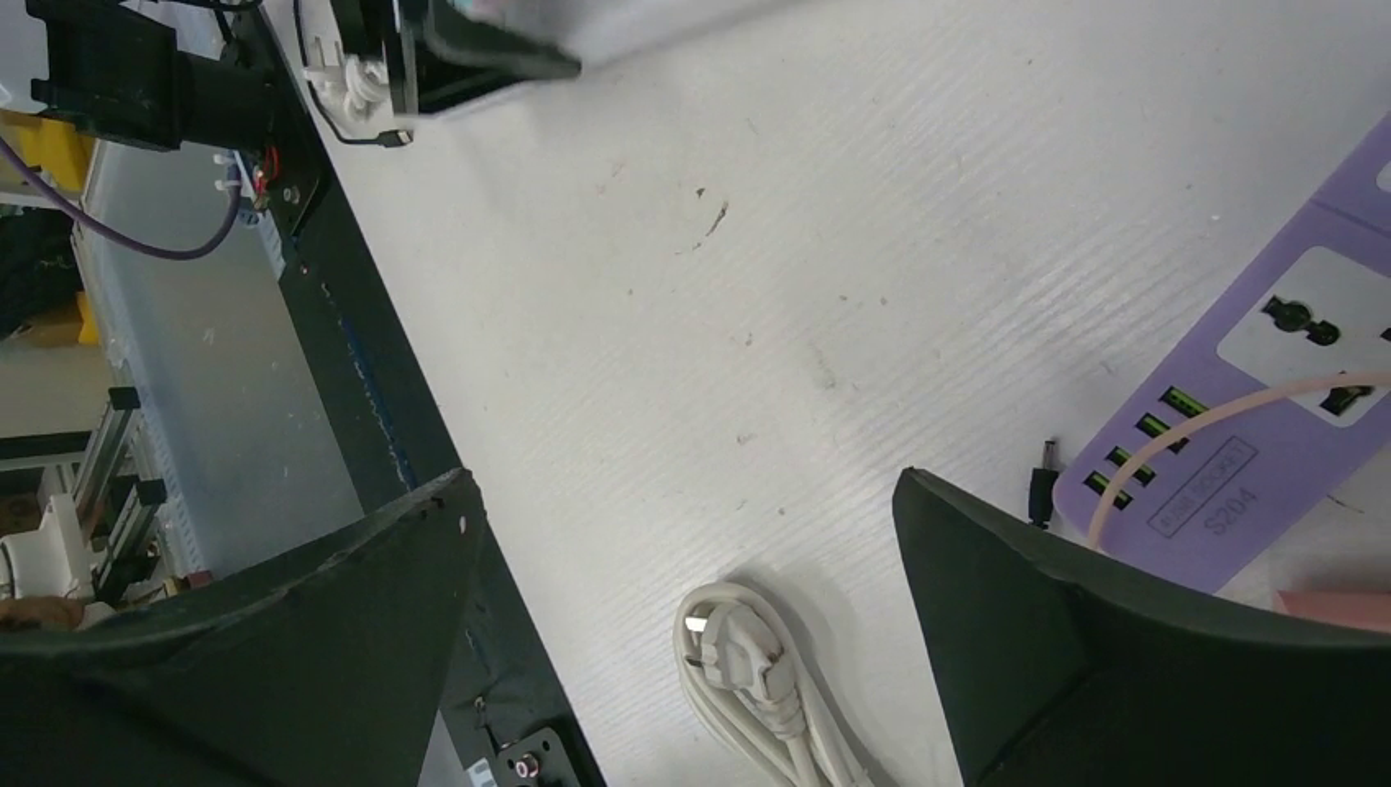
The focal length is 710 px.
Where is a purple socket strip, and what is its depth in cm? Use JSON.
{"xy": [1263, 451], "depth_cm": 18.2}
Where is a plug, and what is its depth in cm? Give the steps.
Location: (763, 673)
Edge pixels: (702, 617), (806, 721)
Span in pixels = √((806 - 702)² + (721 - 617)²) = 147 px
True span ≈ 5.8 cm
Distance = focal length · true span / span in pixels = 710 · 5.8 / 147 = 28.0 cm
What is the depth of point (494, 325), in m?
0.409
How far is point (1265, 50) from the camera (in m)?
0.198
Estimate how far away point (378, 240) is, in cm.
47.8
